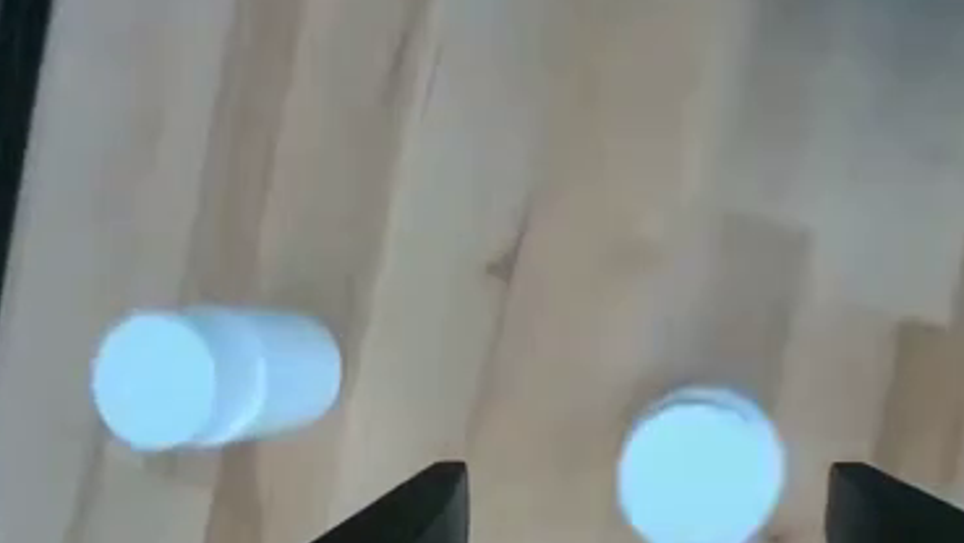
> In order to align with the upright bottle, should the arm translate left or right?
right
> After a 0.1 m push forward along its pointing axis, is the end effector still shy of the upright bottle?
no
